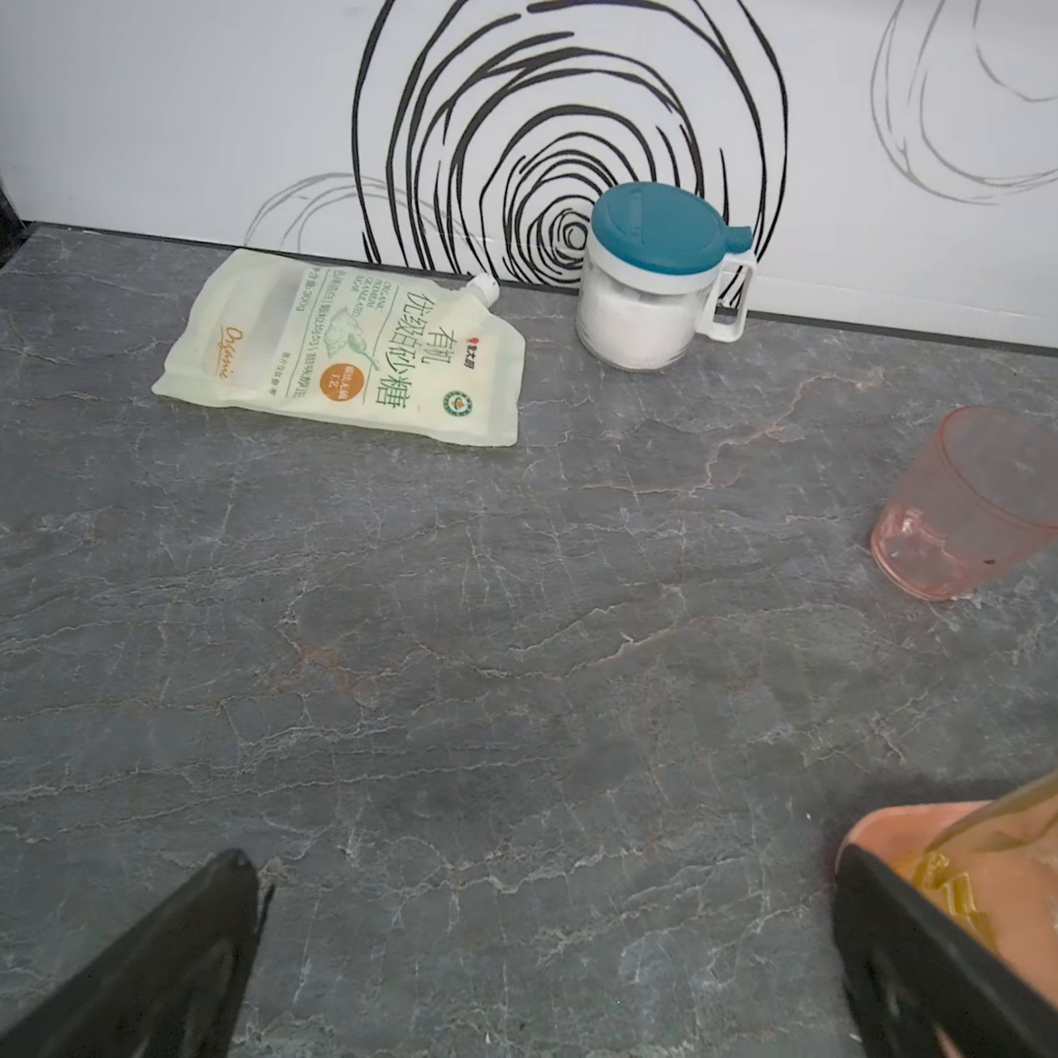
**Question:** Panning which way, right or left, would be a mistake if you want the white pouch centred in the shot?
**Answer:** right

**Question:** If this photo were mirrored horizontally, would the white pouch appear to the right or left of the teal lid?
**Answer:** right

